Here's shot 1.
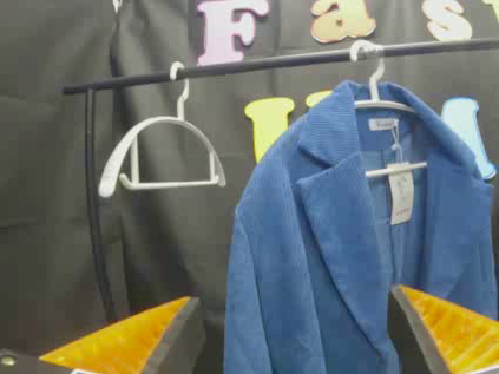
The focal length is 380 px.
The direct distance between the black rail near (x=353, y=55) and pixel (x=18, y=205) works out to one hundred three centimetres.
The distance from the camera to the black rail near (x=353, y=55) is forty-eight centimetres.
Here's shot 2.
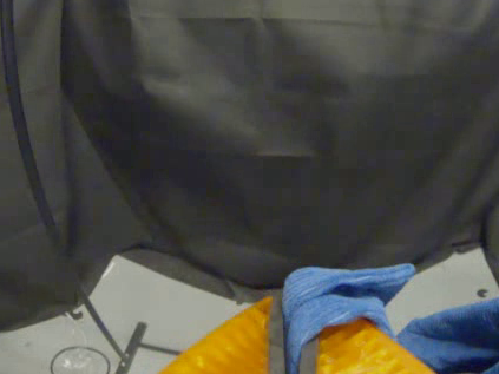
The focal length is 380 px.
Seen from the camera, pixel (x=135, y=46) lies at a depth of ninety-five centimetres.
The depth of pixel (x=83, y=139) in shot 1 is one hundred twenty-eight centimetres.
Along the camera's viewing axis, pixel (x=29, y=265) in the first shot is one hundred centimetres out.
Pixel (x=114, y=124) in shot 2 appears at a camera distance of one hundred eleven centimetres.
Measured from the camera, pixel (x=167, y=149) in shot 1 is one hundred thirty-two centimetres away.
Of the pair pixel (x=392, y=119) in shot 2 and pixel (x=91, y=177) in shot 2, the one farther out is pixel (x=91, y=177) in shot 2.
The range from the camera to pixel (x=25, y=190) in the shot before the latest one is one hundred two centimetres.
